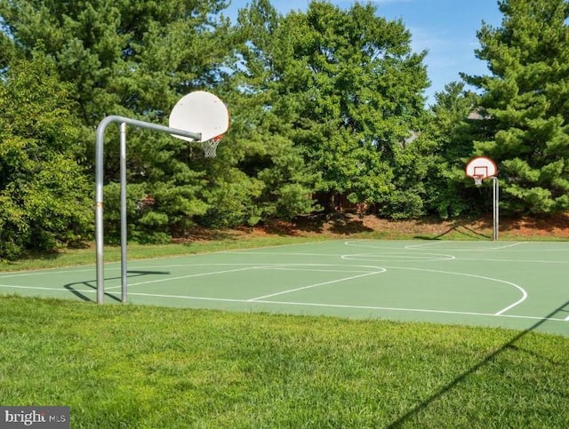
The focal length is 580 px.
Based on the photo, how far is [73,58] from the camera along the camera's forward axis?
19344 millimetres

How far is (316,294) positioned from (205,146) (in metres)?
3.79

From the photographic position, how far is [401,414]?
3.55 metres

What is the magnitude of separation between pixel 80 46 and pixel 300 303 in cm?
1439

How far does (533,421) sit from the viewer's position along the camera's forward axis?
3.42m

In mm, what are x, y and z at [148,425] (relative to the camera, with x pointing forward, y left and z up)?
(3406, 793, -1237)

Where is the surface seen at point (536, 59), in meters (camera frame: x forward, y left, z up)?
(29.31, -12.68, 7.83)

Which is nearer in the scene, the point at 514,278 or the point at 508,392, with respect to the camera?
the point at 508,392

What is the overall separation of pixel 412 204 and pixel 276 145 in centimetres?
897

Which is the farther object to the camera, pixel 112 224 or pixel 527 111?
pixel 527 111

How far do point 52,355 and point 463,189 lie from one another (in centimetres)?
2955

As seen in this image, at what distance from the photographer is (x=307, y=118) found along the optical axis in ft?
100

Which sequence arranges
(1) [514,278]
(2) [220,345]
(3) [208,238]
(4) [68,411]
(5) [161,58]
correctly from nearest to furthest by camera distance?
(4) [68,411]
(2) [220,345]
(1) [514,278]
(5) [161,58]
(3) [208,238]

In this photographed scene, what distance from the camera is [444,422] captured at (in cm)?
342

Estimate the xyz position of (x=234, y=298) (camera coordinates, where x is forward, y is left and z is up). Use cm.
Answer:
(955, 82, -139)

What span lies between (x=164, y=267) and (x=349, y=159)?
16.4 meters

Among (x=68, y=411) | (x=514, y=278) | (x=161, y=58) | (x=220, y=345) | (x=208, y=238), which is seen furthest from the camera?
(x=208, y=238)

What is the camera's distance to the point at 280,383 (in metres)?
4.18

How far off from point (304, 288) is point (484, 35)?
25.7 m

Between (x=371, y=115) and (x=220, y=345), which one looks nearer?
(x=220, y=345)

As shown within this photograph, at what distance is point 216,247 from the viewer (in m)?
22.1

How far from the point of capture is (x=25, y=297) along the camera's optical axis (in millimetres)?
8781

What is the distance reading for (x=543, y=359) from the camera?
4.83 meters
